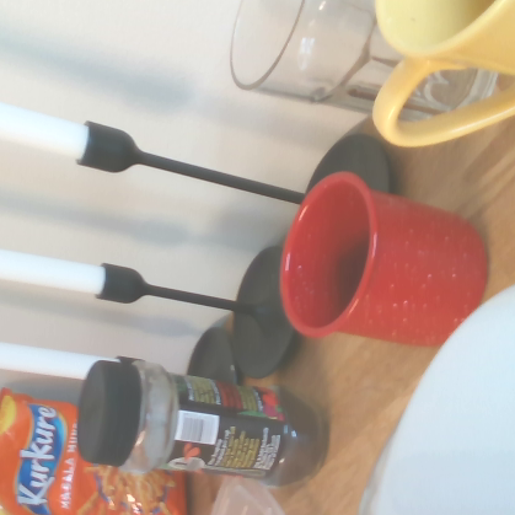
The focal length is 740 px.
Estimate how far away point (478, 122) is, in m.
0.321
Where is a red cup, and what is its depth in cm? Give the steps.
Location: (382, 267)
Edges: (358, 333), (410, 200)
Span in pixels = sqrt((410 - 358)^2 + (333 - 200)^2) = 143 px
True span: about 7.0 cm
Distance from the camera = focal length * true span / span in pixels = 740 * 7.0 / 143 = 36.2 cm
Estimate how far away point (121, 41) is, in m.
0.474
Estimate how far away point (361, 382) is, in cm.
44.8
